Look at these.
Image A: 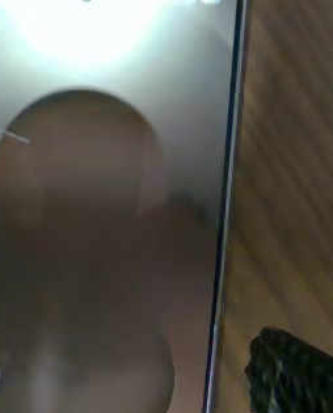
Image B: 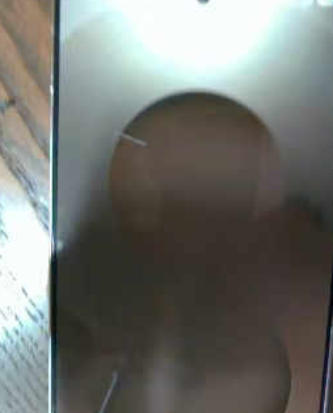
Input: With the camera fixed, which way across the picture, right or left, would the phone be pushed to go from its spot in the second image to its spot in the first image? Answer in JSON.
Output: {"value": "left"}
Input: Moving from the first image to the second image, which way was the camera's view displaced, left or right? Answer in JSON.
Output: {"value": "left"}
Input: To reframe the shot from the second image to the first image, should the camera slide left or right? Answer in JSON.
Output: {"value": "right"}
